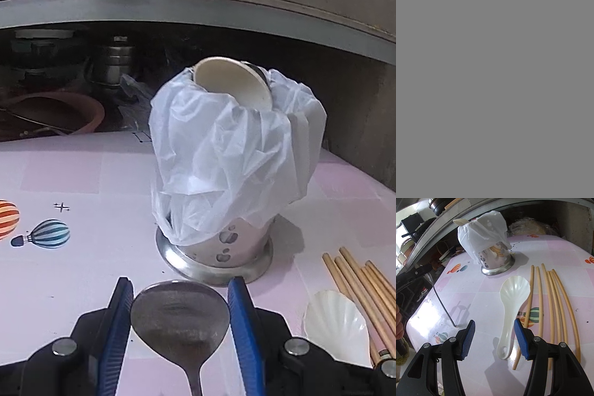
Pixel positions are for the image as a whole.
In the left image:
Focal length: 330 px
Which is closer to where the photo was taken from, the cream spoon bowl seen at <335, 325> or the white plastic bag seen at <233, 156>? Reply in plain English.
The white plastic bag is in front.
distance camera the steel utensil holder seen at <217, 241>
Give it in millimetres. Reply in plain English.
Roughly 270 mm.
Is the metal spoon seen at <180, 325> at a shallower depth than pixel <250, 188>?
yes
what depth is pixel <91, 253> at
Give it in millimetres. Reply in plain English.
Around 298 mm.
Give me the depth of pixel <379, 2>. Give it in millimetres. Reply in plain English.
Looks like 329 mm.
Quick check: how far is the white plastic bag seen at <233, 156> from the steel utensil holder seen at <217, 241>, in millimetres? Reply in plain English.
93 mm
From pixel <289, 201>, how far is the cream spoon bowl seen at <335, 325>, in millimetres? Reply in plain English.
That's roughly 132 mm.
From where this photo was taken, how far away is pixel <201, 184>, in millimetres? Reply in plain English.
That's 231 mm.
